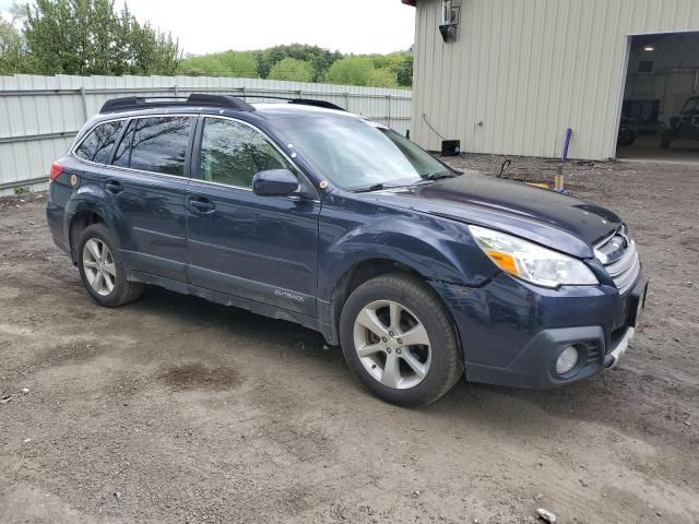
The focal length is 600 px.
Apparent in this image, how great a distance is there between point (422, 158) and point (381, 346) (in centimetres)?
183

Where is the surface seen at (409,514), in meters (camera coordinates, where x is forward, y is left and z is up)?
(2.62, -0.26, -1.10)

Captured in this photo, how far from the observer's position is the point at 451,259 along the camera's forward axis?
3.18m

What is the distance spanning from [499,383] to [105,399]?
2336mm

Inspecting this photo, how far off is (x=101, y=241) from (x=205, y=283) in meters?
1.31

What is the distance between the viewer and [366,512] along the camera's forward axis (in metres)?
2.63

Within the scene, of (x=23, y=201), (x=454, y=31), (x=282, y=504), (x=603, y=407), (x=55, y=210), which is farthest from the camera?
(x=454, y=31)

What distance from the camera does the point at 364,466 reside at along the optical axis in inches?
117

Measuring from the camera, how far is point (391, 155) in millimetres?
4457

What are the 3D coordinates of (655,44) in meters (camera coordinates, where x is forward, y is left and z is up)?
(22.33, -11.35, 8.07)

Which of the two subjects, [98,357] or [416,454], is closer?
[416,454]

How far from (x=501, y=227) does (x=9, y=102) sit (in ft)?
35.1

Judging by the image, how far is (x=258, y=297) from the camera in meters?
4.12

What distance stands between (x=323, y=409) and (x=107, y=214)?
2648 mm

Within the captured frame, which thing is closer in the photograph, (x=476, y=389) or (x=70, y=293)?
(x=476, y=389)

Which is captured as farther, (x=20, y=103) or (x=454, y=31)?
(x=454, y=31)

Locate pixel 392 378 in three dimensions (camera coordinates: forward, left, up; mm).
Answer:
(3477, -249, -671)

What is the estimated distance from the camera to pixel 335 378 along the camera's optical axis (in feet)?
12.9

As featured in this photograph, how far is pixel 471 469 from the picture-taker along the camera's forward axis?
2941mm

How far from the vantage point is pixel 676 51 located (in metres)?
22.8

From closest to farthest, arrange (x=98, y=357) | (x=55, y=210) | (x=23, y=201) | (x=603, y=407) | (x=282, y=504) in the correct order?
1. (x=282, y=504)
2. (x=603, y=407)
3. (x=98, y=357)
4. (x=55, y=210)
5. (x=23, y=201)

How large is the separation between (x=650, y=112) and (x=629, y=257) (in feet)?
74.5

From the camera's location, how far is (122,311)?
5199 millimetres
